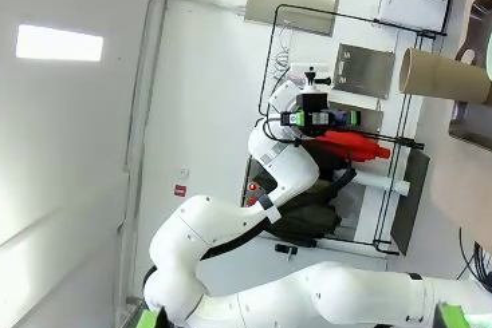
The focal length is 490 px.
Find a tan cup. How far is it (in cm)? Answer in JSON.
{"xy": [429, 74], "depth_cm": 81.1}
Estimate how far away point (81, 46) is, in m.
2.766
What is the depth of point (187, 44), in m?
4.611
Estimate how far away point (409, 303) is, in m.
0.911
